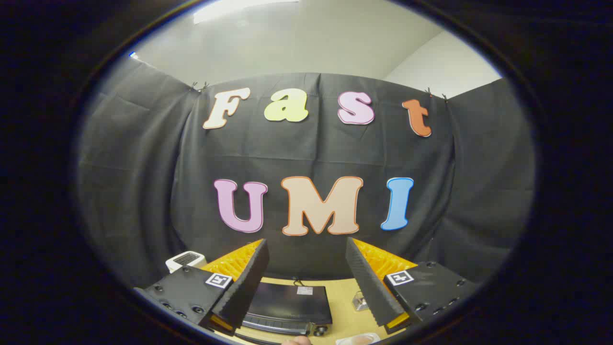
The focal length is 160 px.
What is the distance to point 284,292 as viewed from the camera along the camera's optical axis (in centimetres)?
37.3

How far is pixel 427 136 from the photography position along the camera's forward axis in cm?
66.0

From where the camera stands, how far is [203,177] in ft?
2.288

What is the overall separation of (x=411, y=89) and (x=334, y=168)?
2.646 feet

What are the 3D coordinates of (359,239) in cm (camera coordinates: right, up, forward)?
(23.2, -32.6, 65.5)

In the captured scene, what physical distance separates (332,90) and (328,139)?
0.336 m

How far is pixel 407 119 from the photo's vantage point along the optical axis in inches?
26.24

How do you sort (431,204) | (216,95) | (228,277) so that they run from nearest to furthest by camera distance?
(228,277), (431,204), (216,95)

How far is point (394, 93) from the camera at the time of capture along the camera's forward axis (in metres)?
0.675

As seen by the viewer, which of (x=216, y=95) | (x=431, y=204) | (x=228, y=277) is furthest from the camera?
(x=216, y=95)

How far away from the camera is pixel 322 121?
68.0 centimetres

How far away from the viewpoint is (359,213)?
65.6 cm

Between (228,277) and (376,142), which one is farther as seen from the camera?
(376,142)

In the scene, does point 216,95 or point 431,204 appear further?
point 216,95

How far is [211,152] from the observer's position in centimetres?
70.4

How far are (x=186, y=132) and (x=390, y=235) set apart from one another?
134.1 centimetres

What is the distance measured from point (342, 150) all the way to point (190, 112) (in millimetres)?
1016

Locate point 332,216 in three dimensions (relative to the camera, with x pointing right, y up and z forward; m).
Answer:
(0.098, -0.187, 0.659)

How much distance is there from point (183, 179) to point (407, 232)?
128.6 centimetres

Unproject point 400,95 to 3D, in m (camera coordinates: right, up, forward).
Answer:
(0.522, 0.553, 0.674)

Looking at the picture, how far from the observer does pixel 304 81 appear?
70.9 centimetres

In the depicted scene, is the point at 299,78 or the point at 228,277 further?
the point at 299,78

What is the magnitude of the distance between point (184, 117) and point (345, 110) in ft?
3.342
